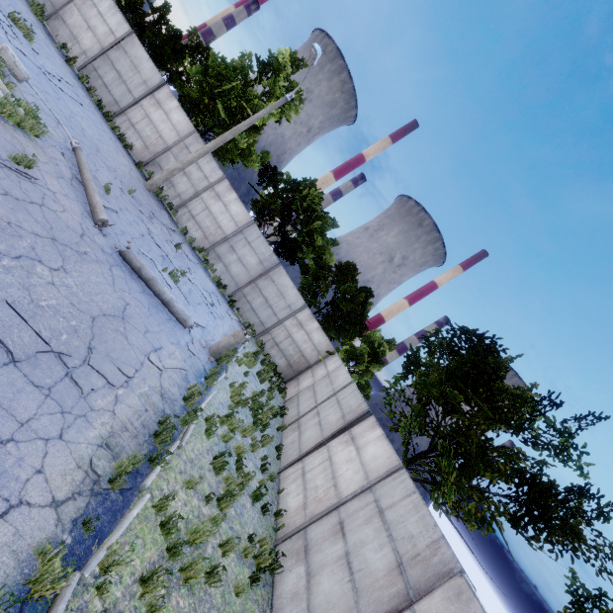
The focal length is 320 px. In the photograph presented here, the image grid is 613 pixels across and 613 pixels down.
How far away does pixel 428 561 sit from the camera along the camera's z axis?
547 cm

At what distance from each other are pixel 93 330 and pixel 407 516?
24.2ft

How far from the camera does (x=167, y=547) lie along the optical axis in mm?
4914

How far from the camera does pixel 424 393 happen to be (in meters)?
11.3

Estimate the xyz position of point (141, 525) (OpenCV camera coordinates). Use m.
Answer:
(-2.49, 3.31, 4.80)

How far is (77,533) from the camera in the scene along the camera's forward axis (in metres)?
3.92

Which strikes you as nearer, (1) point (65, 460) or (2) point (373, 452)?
(1) point (65, 460)

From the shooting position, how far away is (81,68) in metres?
17.0

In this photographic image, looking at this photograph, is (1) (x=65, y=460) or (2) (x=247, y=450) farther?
(2) (x=247, y=450)

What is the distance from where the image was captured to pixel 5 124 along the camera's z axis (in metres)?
7.71

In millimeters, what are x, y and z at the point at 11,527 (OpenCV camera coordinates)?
(-3132, 2343, 3361)

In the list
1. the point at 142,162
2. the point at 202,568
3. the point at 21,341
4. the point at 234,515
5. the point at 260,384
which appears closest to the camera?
the point at 21,341

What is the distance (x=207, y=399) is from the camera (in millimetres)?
8702

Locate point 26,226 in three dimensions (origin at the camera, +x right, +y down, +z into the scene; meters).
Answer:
(-5.57, -1.58, 6.27)

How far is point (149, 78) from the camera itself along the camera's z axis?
1711cm

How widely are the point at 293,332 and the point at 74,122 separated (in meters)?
13.8

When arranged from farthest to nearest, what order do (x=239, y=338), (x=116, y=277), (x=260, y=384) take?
(x=260, y=384) → (x=239, y=338) → (x=116, y=277)

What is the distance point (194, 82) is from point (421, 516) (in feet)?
73.2

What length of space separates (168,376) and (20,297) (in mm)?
3538

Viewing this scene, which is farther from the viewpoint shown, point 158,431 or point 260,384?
point 260,384

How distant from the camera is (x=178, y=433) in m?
6.92

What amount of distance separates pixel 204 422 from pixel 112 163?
11985 millimetres

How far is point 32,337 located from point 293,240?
2051cm
